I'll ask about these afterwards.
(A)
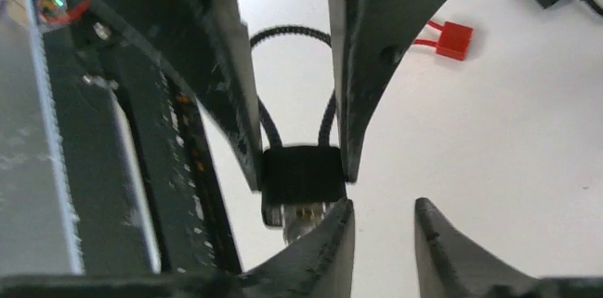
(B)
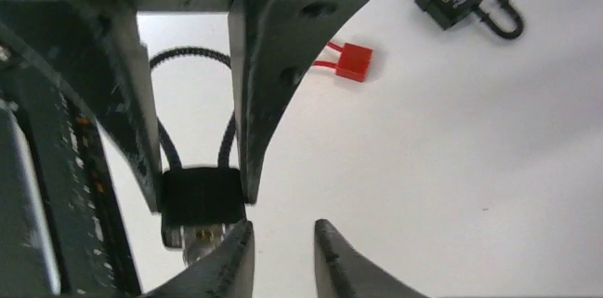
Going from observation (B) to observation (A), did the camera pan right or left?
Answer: left
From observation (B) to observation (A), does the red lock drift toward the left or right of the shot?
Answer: right
